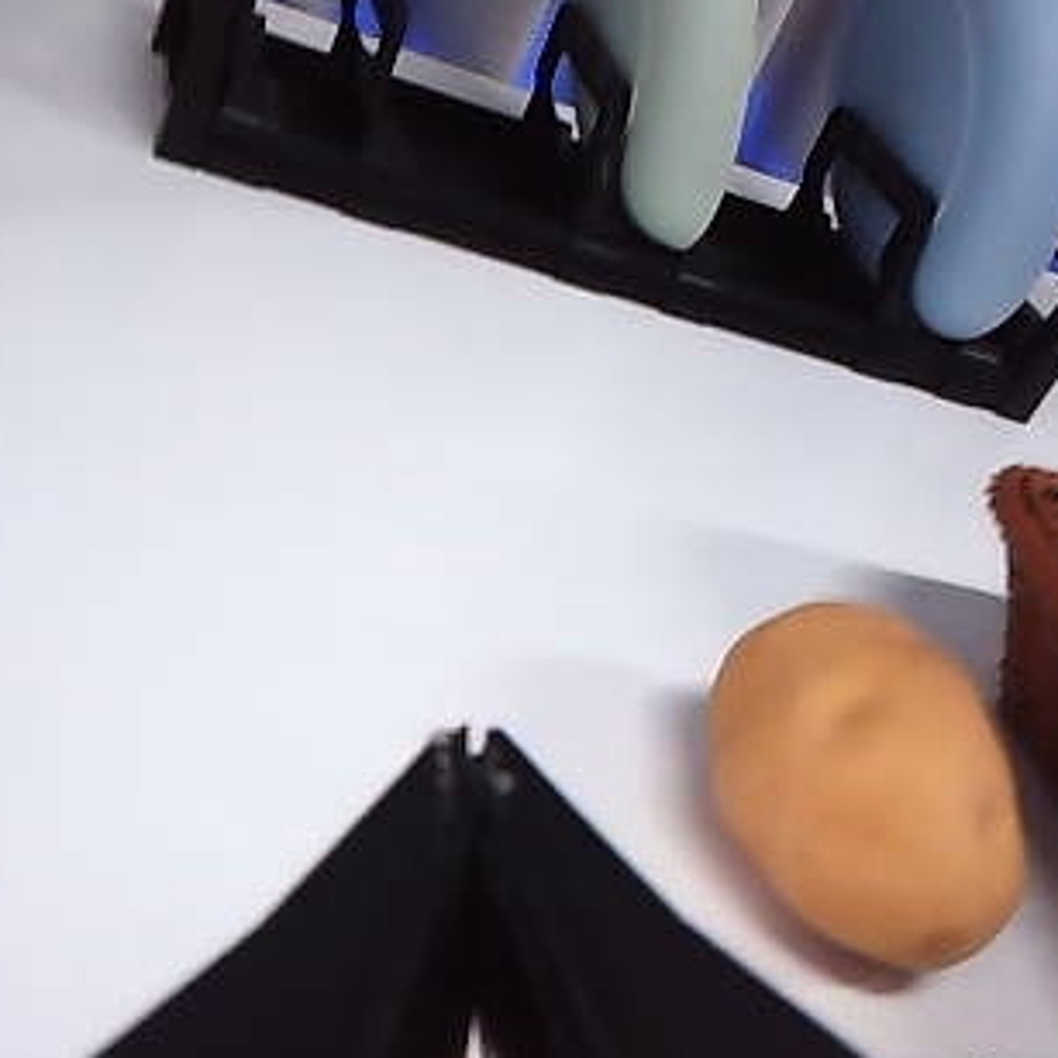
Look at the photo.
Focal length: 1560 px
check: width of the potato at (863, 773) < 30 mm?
No
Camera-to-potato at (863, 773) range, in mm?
Approx. 330 mm
